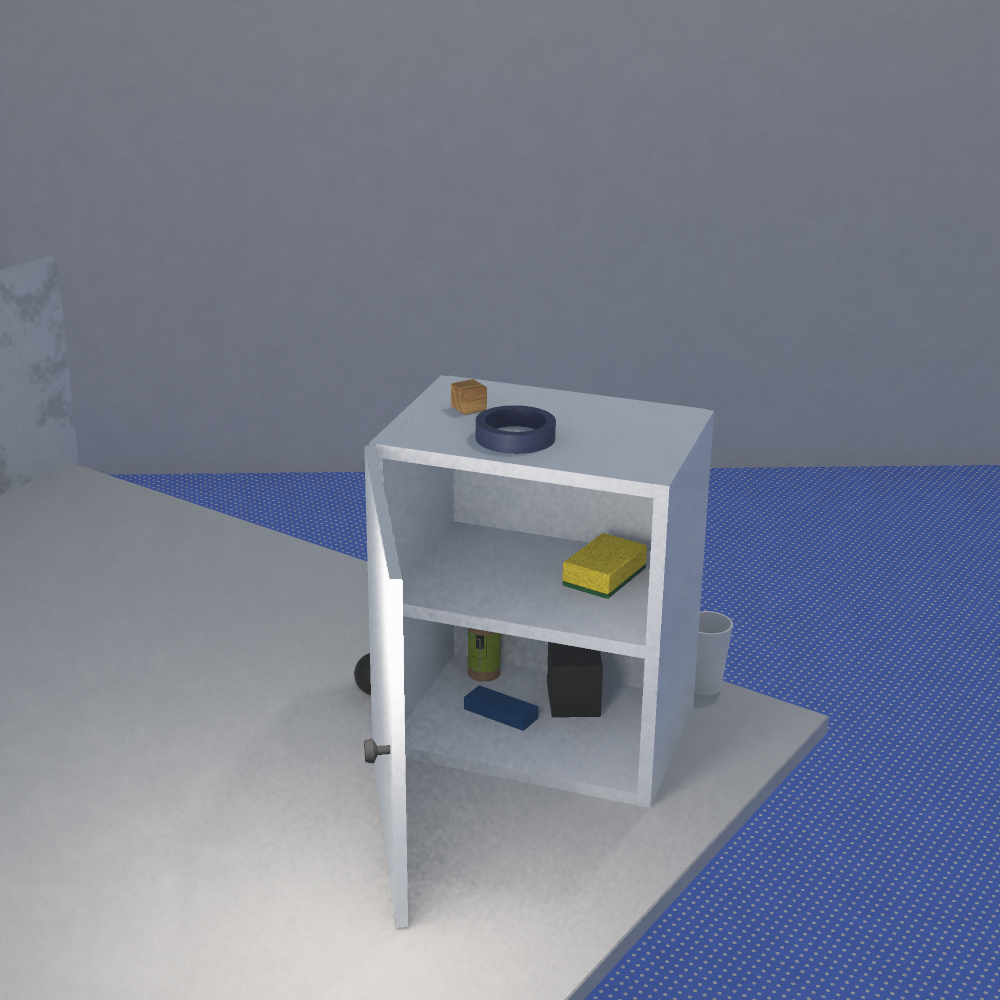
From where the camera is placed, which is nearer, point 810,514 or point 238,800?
point 238,800

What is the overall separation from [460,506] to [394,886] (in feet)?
2.030

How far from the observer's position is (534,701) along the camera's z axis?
2.275 meters

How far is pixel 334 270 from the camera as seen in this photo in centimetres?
445.5

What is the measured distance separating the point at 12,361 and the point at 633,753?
54.57 inches

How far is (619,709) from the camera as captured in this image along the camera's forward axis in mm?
2258

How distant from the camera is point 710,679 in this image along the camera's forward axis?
231.4 centimetres

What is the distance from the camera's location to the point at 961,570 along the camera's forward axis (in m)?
4.184

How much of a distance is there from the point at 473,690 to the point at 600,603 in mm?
278

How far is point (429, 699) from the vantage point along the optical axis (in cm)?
227.7

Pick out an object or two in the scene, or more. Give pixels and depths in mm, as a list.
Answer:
- cup [712,651]: 2289 mm

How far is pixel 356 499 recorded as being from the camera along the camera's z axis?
14.893ft

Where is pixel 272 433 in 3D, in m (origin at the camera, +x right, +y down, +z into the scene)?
(-0.650, -0.190, 4.648)

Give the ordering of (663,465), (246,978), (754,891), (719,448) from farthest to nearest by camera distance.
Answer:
(719,448), (754,891), (663,465), (246,978)

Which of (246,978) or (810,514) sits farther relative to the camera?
(810,514)

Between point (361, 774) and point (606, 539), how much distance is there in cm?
44.9

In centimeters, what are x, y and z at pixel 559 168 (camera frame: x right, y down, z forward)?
(16.0, -89.1, 436.8)

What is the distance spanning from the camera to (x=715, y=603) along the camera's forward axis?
157.83 inches
